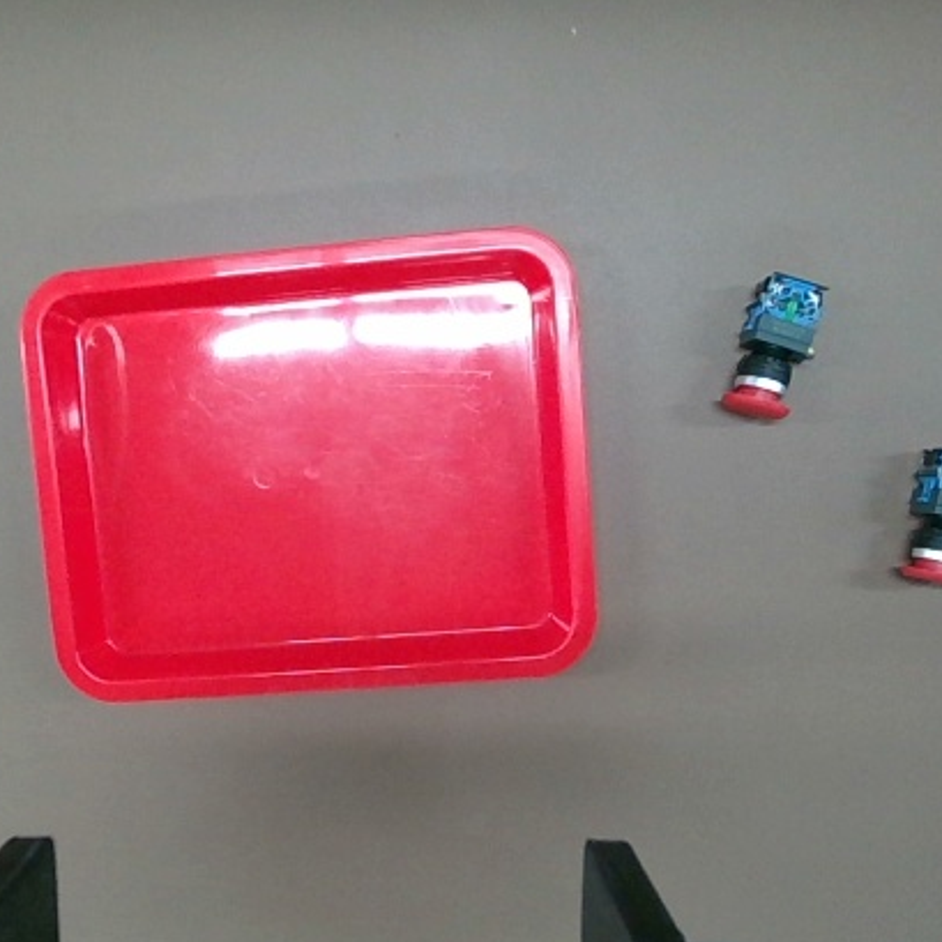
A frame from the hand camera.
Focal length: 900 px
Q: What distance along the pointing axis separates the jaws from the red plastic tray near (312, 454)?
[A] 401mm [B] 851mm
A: [A] 401mm
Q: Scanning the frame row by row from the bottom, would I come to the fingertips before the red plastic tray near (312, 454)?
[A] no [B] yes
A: [B] yes
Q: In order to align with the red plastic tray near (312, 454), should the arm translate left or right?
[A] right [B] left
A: [B] left
